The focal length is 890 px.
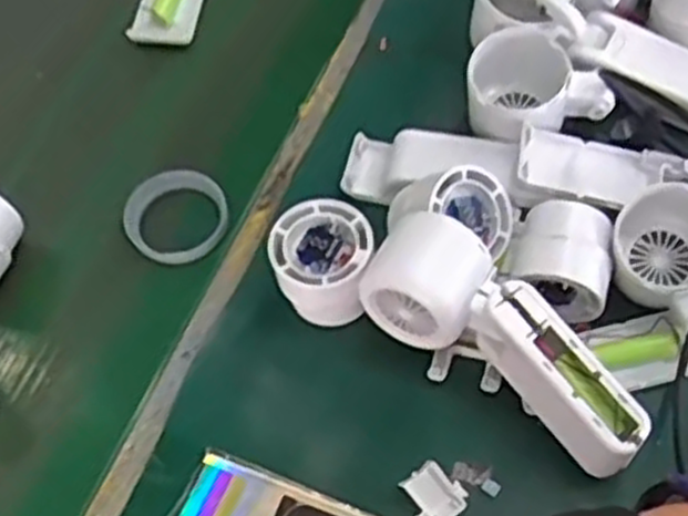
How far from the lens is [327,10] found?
62.4 centimetres

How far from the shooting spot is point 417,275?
0.44 metres

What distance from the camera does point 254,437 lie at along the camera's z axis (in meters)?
0.47

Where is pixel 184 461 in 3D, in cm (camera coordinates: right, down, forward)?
(-8.3, 10.8, 46.7)

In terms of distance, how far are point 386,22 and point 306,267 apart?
207 millimetres

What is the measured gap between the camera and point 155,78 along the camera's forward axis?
64.9 centimetres

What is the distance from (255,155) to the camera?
63.0 cm

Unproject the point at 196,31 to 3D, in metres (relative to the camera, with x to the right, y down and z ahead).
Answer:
(-0.095, -0.147, 0.646)

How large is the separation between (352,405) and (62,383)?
16.7cm

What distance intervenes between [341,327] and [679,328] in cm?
18.4

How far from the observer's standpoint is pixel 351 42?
2.007ft

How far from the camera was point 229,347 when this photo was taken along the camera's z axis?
0.50 meters

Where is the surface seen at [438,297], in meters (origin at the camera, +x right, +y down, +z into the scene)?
(0.047, 0.020, 0.437)

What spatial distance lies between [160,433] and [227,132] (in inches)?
9.40

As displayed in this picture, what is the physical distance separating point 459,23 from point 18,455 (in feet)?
1.18

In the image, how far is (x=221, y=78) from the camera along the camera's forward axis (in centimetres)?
64.4

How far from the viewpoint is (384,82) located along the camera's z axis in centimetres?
57.7

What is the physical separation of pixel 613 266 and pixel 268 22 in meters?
0.30
